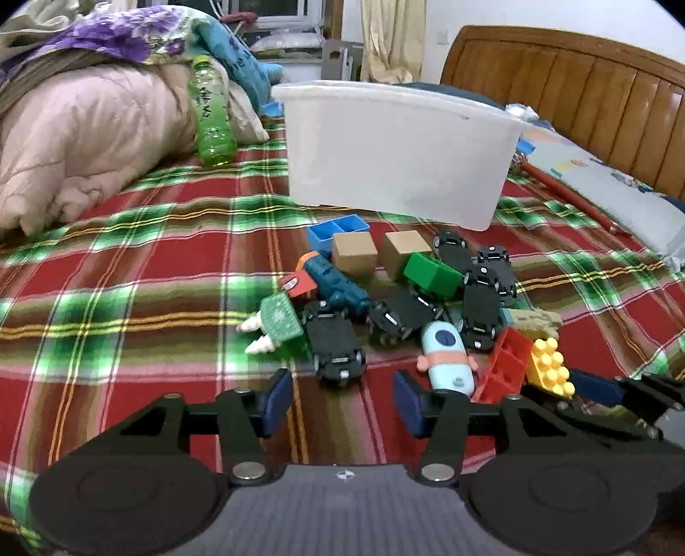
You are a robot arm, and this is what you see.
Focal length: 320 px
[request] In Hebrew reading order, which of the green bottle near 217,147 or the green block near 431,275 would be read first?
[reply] the green block
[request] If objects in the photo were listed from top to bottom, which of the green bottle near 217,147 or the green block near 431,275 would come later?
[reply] the green block
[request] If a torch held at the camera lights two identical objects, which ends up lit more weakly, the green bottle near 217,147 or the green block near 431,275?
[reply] the green bottle
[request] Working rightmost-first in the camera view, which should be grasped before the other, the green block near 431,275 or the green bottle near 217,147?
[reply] the green block
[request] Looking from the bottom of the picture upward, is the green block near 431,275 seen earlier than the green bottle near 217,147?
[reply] yes
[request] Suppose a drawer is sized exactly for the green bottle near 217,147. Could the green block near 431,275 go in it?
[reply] yes
